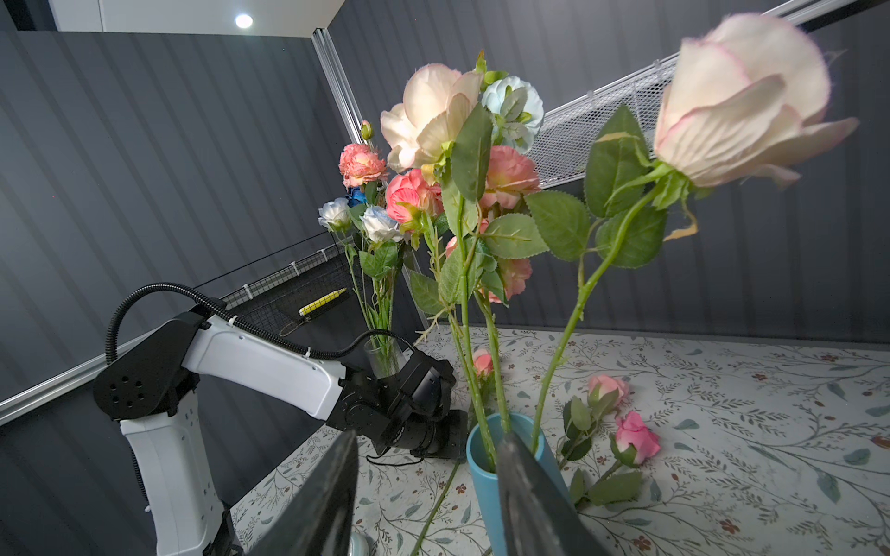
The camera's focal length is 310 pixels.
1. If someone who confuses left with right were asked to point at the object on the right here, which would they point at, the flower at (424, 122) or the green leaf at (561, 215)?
The flower
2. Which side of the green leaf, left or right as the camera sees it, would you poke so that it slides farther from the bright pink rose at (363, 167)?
Left
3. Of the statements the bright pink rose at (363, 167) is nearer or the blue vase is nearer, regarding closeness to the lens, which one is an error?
The bright pink rose is nearer
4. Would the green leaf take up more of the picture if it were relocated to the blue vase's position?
No
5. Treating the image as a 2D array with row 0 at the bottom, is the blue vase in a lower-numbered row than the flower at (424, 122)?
Yes
